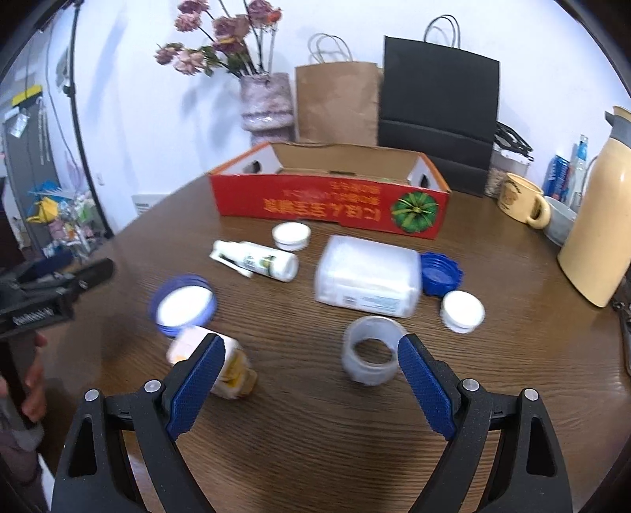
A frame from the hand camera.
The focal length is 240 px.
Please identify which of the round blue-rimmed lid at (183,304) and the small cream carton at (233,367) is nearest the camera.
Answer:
The small cream carton.
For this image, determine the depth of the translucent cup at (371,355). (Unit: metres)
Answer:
Approximately 0.17 metres.
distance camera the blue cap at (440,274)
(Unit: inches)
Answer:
Approximately 9 inches.
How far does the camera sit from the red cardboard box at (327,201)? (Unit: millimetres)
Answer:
Approximately 295 millimetres.
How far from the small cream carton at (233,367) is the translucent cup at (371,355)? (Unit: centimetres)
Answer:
Approximately 10 centimetres.
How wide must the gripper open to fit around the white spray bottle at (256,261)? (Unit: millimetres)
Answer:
Approximately 28 millimetres.
